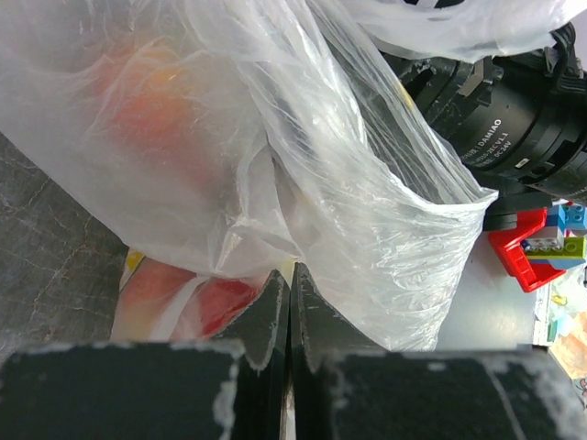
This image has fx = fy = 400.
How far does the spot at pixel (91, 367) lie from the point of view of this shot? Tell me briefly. 0.032 m from the camera.
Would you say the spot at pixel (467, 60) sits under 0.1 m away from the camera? no
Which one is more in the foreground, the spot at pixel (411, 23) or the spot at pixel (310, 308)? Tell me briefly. The spot at pixel (310, 308), it seems.
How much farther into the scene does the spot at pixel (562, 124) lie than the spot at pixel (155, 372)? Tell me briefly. Roughly 0.133 m farther from the camera.
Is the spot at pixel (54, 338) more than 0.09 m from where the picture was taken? yes
